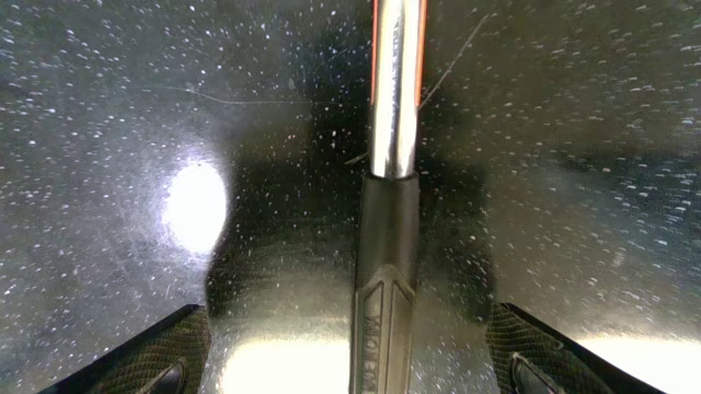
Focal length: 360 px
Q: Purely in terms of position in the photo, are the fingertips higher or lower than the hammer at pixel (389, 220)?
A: lower
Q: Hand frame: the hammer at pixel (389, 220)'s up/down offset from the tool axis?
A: up: 3.0 cm
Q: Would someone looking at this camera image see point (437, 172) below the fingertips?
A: no
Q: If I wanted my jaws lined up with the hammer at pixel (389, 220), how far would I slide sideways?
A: right: 0.9 cm
